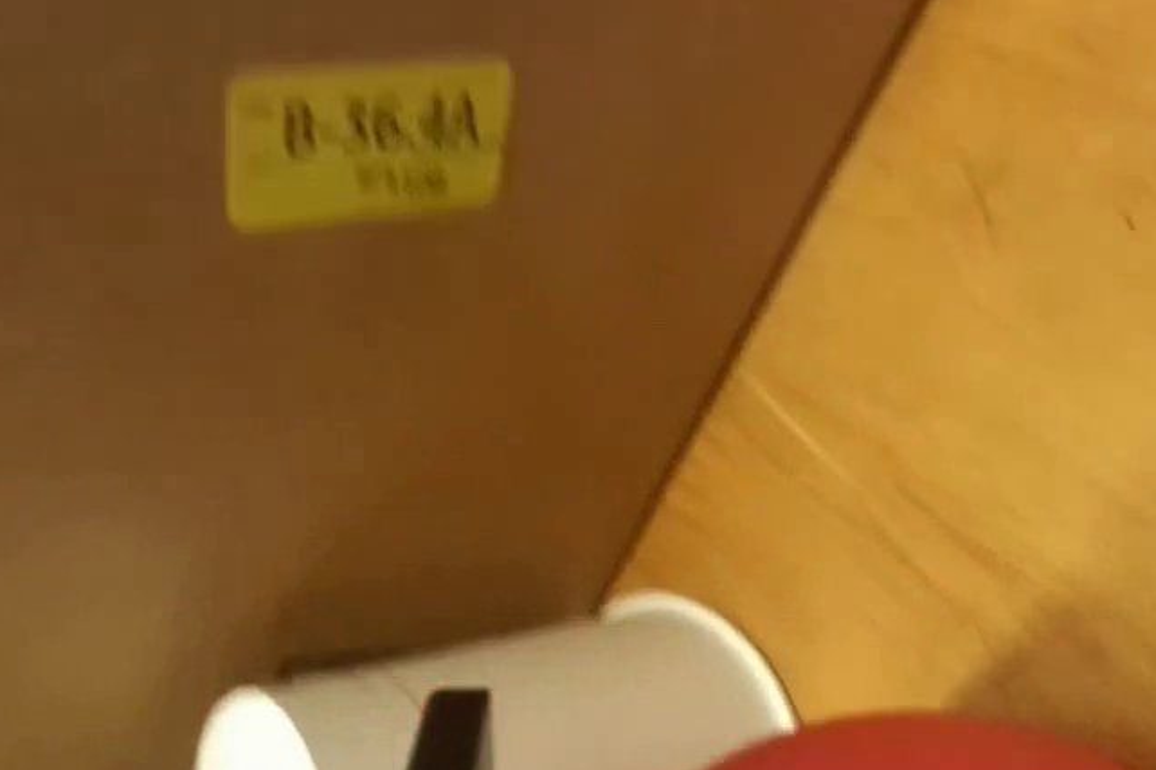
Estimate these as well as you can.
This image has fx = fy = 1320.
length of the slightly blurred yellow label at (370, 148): 48 mm
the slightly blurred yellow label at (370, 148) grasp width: 26 mm
